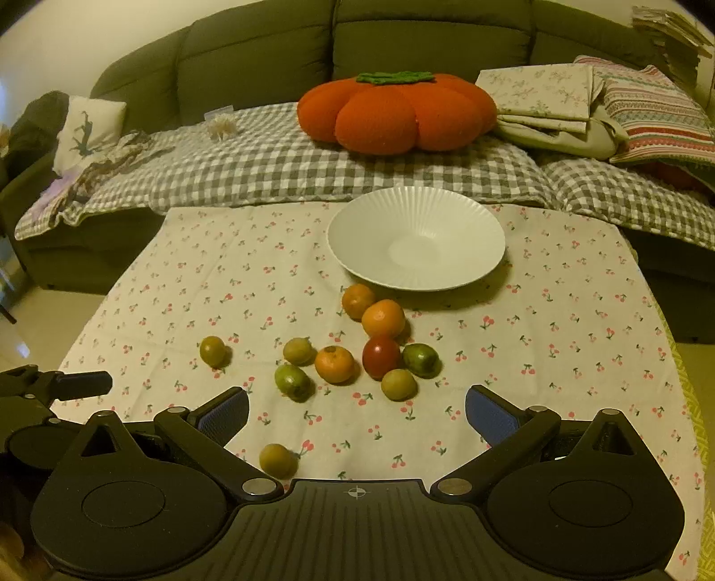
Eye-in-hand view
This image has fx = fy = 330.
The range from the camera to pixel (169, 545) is 3.6 cm.
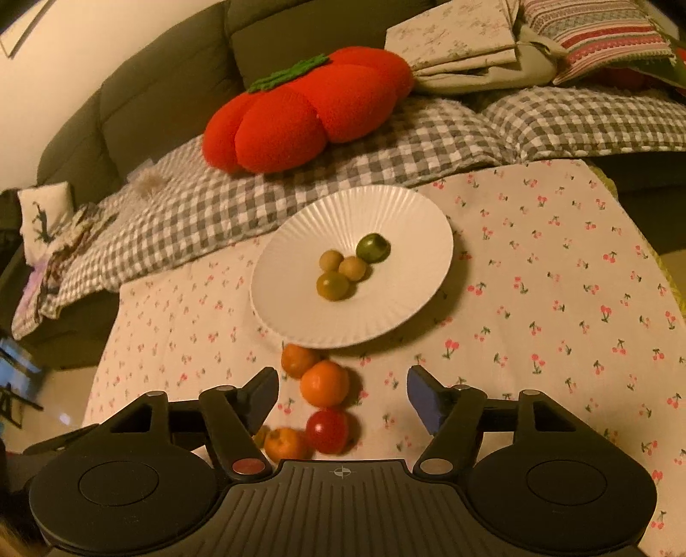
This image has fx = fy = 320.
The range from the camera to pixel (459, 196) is 35.3 cm.
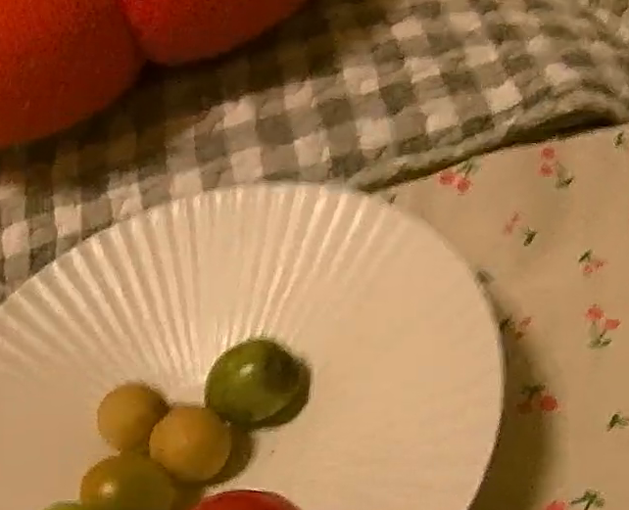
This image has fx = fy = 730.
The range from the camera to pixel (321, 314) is 26.6 cm.
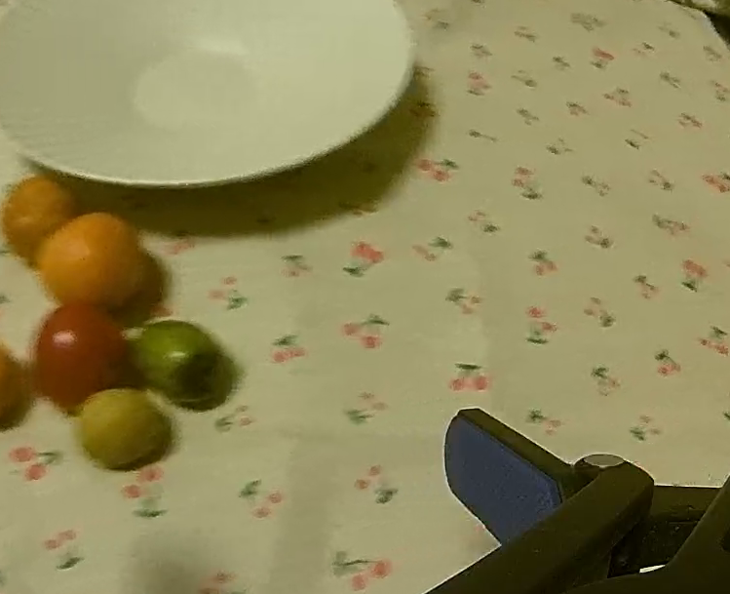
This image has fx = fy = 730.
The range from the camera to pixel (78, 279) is 25.0 cm.
